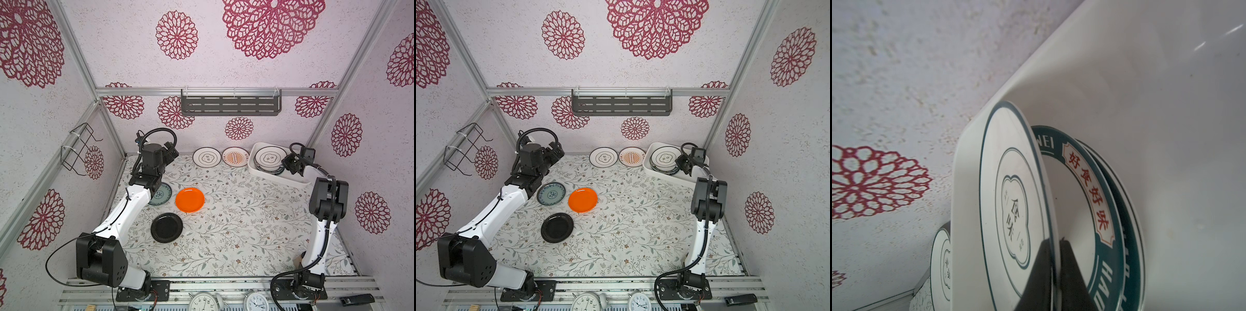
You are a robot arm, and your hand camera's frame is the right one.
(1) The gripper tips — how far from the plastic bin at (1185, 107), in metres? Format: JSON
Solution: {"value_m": 0.12}
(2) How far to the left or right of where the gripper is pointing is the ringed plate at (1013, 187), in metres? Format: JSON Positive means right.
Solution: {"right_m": -0.03}
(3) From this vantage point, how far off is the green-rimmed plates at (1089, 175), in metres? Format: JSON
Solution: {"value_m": 0.12}
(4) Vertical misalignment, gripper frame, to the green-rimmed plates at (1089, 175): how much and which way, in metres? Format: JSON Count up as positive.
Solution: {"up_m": 0.02}
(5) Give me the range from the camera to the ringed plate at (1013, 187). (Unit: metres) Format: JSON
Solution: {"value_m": 0.15}
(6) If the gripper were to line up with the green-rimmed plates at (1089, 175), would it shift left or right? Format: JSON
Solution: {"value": "right"}
